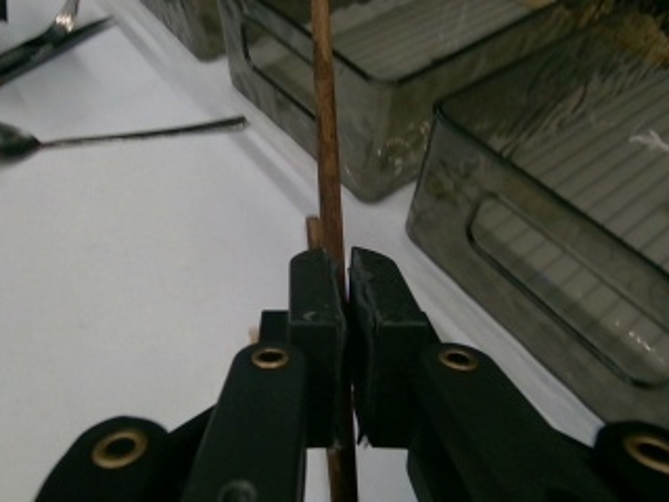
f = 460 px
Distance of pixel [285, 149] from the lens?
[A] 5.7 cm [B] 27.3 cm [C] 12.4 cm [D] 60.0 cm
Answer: B
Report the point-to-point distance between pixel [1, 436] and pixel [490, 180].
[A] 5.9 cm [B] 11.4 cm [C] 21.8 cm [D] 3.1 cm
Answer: C
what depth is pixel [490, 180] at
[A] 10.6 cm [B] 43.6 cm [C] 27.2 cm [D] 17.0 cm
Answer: D
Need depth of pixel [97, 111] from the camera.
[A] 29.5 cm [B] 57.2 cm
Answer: A
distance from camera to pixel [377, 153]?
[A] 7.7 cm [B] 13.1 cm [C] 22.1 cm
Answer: C
